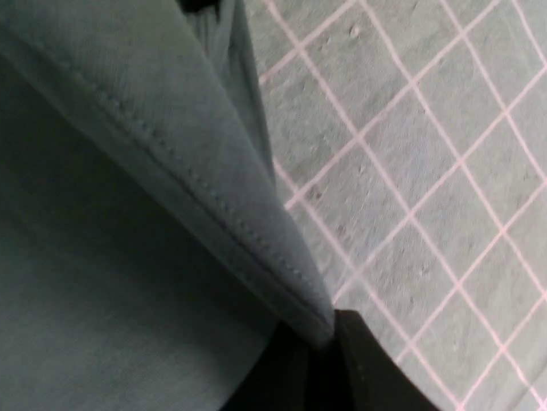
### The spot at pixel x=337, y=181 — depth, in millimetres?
It's roughly 237 mm from the lens.

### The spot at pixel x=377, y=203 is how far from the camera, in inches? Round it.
About 10 in from the camera.

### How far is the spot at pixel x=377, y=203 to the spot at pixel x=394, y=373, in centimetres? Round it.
I'd say 17 cm.

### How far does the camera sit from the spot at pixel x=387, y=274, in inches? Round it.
It's 10 in away.

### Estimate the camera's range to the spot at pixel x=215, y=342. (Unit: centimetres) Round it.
Somewhere near 20 cm.

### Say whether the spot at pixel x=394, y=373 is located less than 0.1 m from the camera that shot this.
yes

